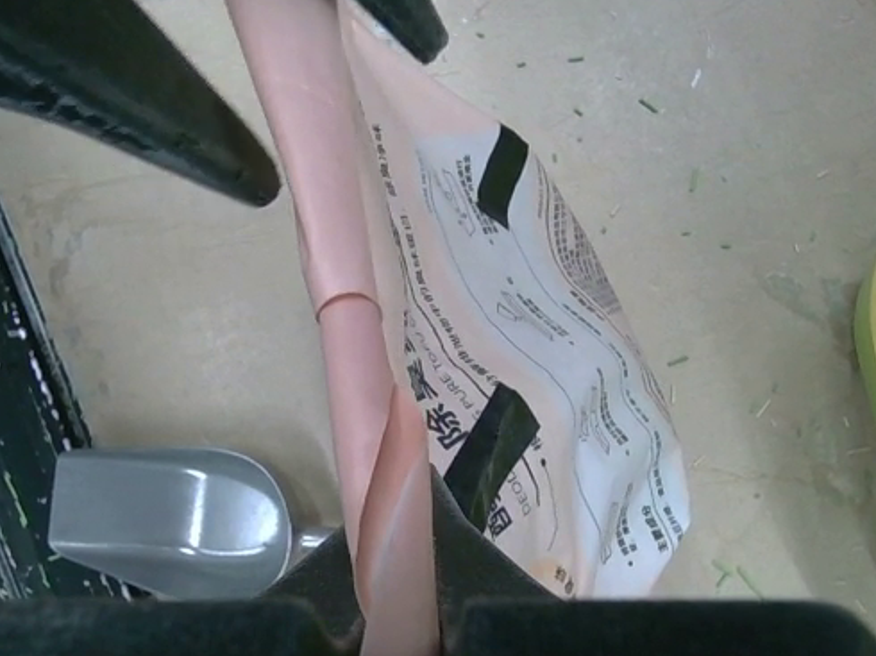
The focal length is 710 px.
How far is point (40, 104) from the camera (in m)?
0.10
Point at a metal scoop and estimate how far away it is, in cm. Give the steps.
Location: (183, 524)
Endpoints: (50, 523), (290, 523)
Size in pixels = 290 - 50 = 240 px
True size ≈ 12.7 cm
Depth = focal length · true size / size in pixels = 710 · 12.7 / 240 = 37.6 cm
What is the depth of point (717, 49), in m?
0.35
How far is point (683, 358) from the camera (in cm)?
35.2
